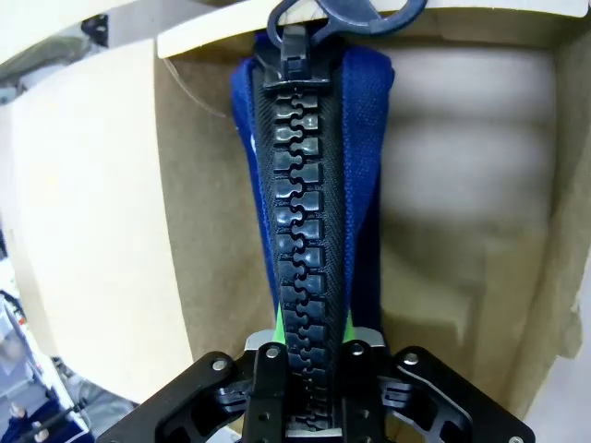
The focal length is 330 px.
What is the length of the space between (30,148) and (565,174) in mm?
321

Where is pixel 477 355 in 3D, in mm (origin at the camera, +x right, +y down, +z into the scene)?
(120, 83, 188)

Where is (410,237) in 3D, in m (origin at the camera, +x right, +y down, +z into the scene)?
(0.068, 0.005, 0.191)

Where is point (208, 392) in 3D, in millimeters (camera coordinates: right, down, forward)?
(-28, 53, 99)

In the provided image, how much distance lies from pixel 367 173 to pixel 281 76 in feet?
0.140

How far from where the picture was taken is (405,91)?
167 millimetres

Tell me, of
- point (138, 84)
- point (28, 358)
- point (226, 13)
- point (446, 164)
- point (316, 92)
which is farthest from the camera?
point (28, 358)

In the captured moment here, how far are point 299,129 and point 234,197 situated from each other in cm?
12.5

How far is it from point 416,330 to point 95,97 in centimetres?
24.4

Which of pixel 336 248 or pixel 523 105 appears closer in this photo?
pixel 336 248

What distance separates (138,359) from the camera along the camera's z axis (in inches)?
7.74

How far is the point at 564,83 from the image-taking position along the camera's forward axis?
0.112 meters

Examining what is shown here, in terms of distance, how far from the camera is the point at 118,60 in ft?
0.474

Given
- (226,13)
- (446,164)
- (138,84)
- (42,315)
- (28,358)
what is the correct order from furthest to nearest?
1. (28,358)
2. (42,315)
3. (446,164)
4. (138,84)
5. (226,13)

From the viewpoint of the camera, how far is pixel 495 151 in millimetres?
152

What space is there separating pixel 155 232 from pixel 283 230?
10.2 cm

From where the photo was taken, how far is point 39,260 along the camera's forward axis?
0.670 ft

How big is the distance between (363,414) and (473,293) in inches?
5.21

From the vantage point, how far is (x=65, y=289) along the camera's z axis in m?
0.202

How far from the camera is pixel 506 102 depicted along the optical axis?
14.1cm

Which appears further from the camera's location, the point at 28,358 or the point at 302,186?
the point at 28,358

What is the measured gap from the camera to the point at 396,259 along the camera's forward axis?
199mm

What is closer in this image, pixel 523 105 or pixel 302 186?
pixel 302 186
